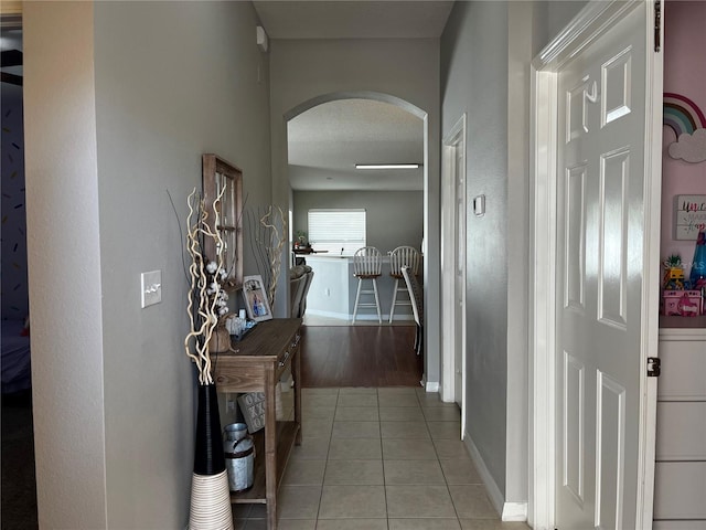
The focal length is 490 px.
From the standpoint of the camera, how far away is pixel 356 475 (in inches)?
106

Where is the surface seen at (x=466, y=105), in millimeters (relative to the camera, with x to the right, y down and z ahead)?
(710, -1001, 3055)

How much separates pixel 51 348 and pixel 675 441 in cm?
194

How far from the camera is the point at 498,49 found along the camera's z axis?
233 cm

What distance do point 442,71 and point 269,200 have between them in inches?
68.1

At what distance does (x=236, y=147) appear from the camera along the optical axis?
2951mm

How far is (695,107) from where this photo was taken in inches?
72.5

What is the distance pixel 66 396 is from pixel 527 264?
1810 mm

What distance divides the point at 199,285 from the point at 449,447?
6.32 ft

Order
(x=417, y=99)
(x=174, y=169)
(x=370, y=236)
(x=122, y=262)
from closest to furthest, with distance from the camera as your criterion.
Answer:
(x=122, y=262), (x=174, y=169), (x=417, y=99), (x=370, y=236)

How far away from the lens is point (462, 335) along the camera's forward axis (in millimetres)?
3199

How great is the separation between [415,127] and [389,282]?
8.49ft

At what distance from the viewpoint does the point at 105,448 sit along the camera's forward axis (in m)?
1.42

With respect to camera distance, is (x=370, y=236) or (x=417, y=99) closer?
(x=417, y=99)

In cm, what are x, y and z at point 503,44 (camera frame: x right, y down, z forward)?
(69, -101, 224)

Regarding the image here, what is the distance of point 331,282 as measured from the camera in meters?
8.36

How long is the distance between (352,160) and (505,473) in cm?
688

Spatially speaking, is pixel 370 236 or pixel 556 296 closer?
pixel 556 296

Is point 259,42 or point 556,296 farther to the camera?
point 259,42

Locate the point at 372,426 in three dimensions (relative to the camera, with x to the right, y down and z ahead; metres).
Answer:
(0.13, 1.13, 3.40)

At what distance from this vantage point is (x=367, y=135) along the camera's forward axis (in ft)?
21.9

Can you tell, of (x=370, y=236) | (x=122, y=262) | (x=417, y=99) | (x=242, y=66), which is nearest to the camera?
(x=122, y=262)

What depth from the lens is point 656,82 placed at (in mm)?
1379
